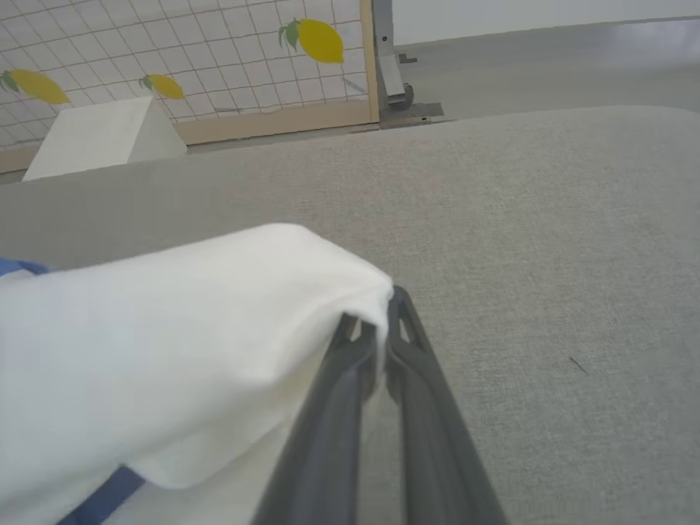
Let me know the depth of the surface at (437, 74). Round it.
Around 33 in.
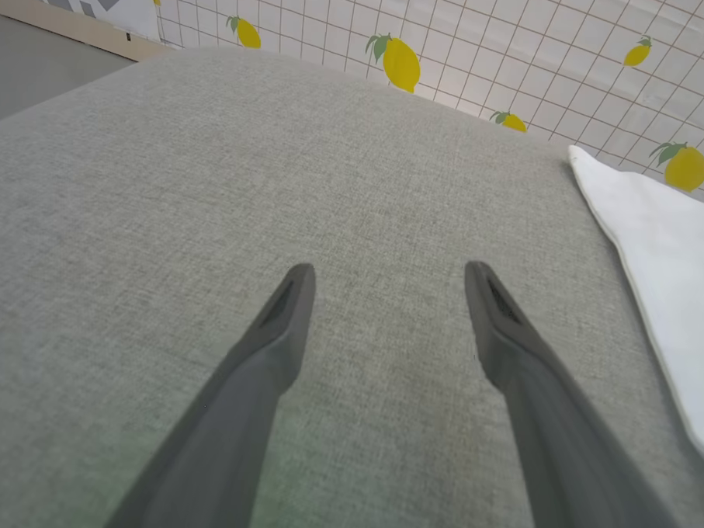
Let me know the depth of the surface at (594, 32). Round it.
Around 22 in.
